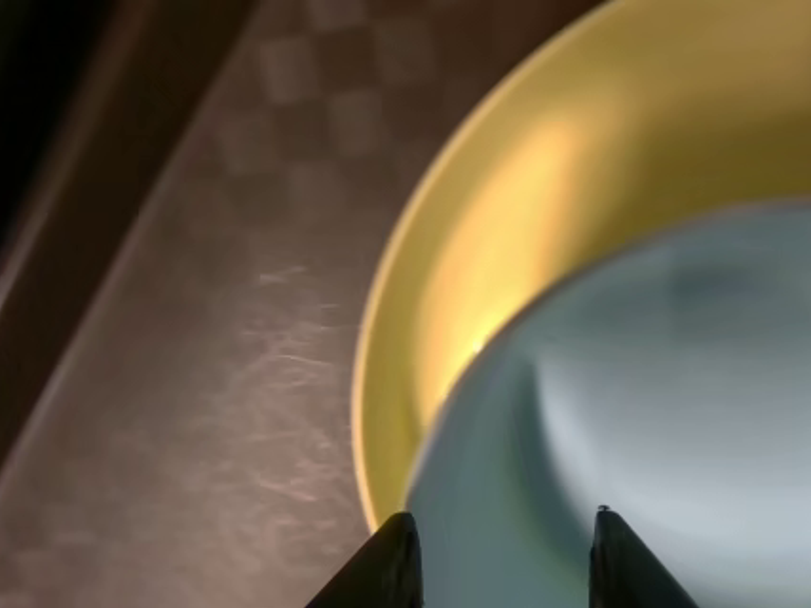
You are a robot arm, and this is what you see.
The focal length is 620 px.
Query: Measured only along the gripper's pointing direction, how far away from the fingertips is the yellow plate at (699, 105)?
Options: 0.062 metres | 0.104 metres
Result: 0.062 metres
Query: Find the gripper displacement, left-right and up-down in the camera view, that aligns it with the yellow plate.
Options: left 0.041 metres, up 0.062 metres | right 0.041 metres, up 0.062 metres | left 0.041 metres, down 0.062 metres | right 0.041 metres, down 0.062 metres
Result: right 0.041 metres, up 0.062 metres
